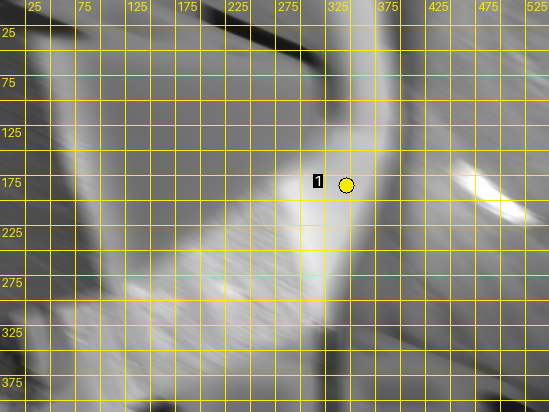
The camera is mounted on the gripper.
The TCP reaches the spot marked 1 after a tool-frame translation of 3 mm to the right, 35 mm up and 5 mm forward.
